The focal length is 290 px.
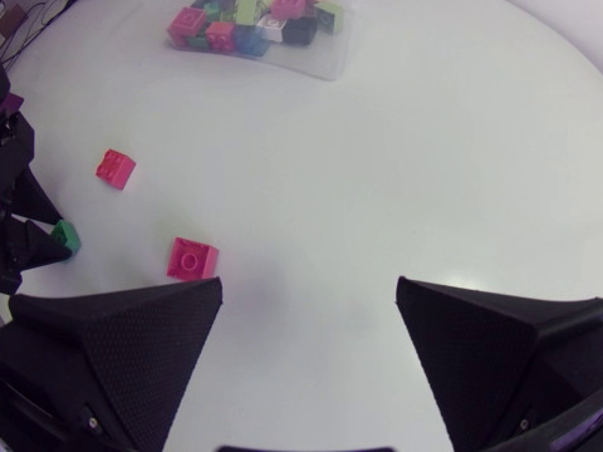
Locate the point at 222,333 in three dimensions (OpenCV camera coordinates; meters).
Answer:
(-0.062, 0.085, 0.209)

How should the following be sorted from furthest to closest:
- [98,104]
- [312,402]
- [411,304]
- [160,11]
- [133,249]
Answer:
1. [160,11]
2. [98,104]
3. [133,249]
4. [312,402]
5. [411,304]

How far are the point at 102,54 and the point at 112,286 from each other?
372mm

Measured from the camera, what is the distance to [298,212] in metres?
0.230

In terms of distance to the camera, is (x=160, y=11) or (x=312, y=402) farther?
(x=160, y=11)

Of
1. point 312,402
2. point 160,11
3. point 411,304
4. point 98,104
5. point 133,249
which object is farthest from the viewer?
point 160,11

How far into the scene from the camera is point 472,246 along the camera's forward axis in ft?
0.702

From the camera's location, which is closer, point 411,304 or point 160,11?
point 411,304

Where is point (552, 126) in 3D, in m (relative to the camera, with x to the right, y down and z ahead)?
(0.316, -0.122, 0.240)

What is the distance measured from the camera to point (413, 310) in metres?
0.092

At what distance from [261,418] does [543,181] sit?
35.6 cm

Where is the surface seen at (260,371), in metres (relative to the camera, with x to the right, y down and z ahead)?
(-0.032, 0.113, 0.200)

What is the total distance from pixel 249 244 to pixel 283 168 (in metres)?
0.070

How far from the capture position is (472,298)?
63mm

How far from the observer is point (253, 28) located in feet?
0.719

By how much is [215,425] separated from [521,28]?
690 mm

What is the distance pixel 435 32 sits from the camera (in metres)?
0.282

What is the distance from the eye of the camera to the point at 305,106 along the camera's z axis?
0.256 metres

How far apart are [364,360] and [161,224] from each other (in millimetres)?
205

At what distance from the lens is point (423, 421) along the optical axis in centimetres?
18.0

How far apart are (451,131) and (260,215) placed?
0.653 ft

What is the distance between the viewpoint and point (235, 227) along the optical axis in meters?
0.230
